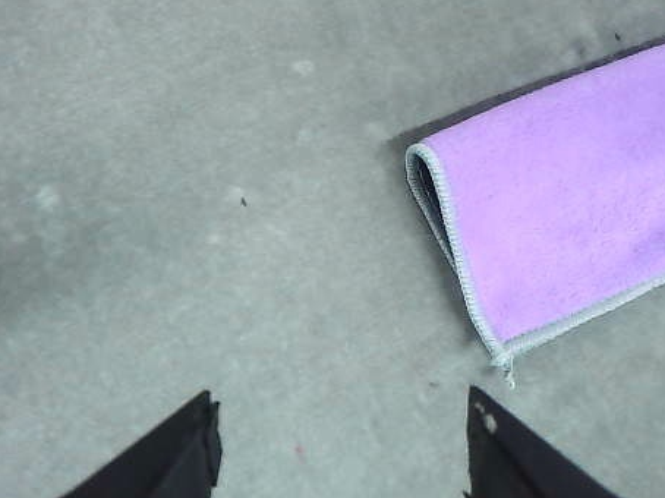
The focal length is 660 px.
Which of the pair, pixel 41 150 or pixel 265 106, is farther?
pixel 265 106

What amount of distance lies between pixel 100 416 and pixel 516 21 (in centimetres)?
27.8

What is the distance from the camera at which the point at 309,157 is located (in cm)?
31.3

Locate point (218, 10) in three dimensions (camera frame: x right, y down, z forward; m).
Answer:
(-0.053, -0.111, 0.311)

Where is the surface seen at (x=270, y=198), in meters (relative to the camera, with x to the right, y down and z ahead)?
(-0.029, -0.023, 0.307)

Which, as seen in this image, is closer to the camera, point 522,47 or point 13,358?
point 13,358

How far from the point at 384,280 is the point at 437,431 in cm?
7.5

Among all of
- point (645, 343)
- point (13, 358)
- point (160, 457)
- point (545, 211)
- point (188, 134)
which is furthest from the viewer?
point (645, 343)

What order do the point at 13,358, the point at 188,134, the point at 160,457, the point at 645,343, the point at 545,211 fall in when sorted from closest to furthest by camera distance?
the point at 160,457, the point at 13,358, the point at 188,134, the point at 545,211, the point at 645,343

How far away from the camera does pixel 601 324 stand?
1.112 feet

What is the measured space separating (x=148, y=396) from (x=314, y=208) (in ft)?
0.363

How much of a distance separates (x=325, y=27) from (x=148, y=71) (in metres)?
0.087

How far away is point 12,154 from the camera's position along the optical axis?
0.932 ft

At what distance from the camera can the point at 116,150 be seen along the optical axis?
0.294 metres

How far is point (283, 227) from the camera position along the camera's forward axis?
30.7 cm

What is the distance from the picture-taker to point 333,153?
12.45 inches

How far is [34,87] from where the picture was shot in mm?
289

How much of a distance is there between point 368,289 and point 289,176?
0.065 metres

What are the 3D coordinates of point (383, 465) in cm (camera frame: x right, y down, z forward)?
(2.3, 9.9, 30.5)

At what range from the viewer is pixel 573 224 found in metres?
0.328

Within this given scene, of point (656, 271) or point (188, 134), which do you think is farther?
point (656, 271)

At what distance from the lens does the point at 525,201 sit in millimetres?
319

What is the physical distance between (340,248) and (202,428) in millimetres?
207
